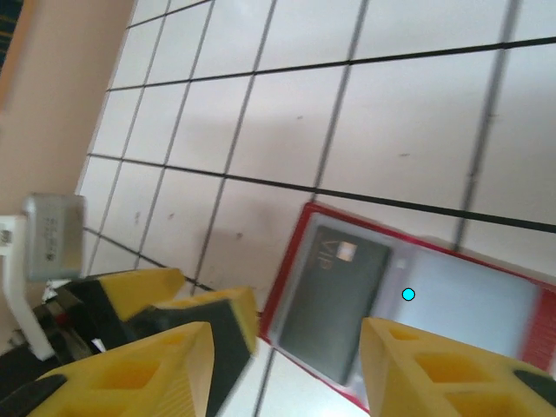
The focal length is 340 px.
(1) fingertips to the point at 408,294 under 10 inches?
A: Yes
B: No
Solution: A
